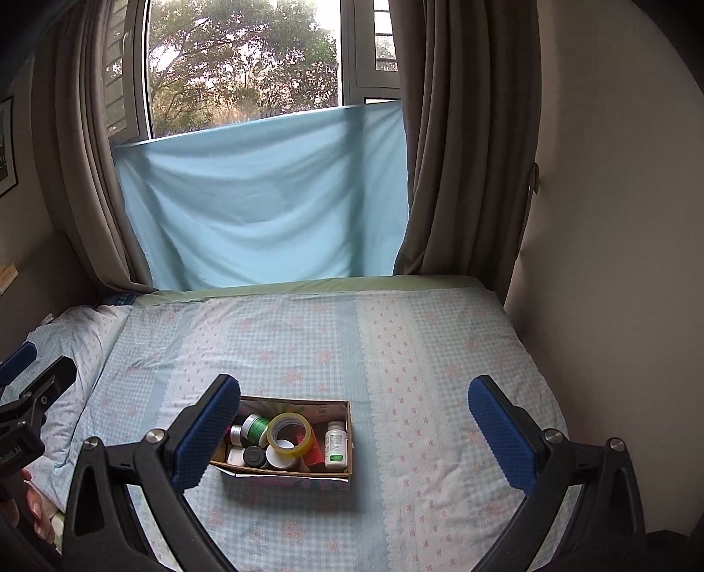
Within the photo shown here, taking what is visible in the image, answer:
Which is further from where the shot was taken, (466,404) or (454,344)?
(454,344)

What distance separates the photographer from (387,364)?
729 millimetres

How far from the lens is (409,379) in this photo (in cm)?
68.9

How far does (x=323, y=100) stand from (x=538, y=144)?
814 millimetres

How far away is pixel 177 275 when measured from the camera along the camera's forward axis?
120.6 cm

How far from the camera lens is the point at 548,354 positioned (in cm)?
77.9

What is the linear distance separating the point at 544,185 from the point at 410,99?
1.796 ft

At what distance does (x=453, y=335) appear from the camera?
2.602ft

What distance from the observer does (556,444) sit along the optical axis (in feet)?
0.197

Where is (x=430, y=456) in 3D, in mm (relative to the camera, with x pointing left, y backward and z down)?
(-179, -527, 355)

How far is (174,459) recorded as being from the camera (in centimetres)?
6.1

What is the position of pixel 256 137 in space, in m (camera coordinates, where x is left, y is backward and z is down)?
(0.362, -0.834, -0.619)

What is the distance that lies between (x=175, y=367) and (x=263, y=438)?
0.427 metres

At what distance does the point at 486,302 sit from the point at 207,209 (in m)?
1.182

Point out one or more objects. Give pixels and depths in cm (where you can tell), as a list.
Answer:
- wall [616,263]
- yellow tape roll [290,434]: 57.6 cm
- white pill bottle [336,445]: 52.1 cm
- green-labelled jar [257,427]: 52.4 cm
- black lid [254,456]: 48.9 cm

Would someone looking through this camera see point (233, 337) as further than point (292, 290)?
No

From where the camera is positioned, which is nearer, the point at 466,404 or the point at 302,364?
the point at 466,404

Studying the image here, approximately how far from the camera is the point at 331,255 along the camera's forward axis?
3.932 feet
